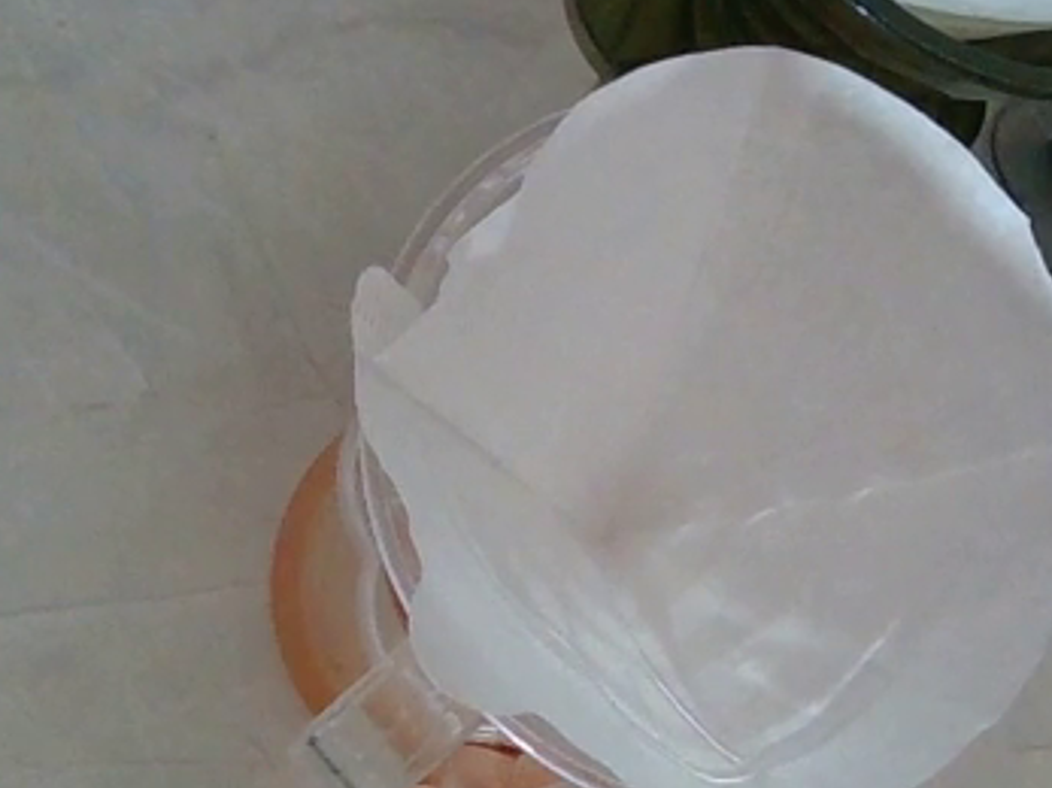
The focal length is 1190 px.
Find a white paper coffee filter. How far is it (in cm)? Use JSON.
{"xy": [747, 447], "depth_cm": 19.7}
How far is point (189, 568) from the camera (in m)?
0.292
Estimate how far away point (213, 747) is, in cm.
28.3
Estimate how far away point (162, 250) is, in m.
0.309
